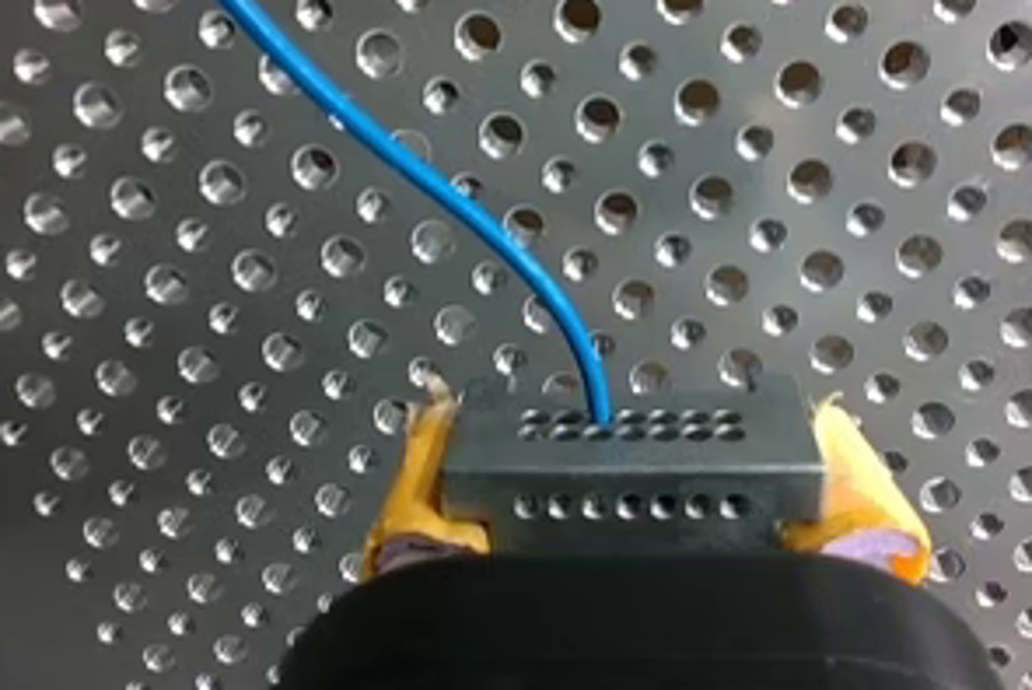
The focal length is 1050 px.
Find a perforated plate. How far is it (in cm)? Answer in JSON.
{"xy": [893, 106], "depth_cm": 20.8}
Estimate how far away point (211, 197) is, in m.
0.223
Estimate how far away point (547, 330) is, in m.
0.232
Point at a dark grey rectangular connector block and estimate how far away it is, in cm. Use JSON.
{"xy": [683, 481], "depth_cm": 10.8}
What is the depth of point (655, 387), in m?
0.239
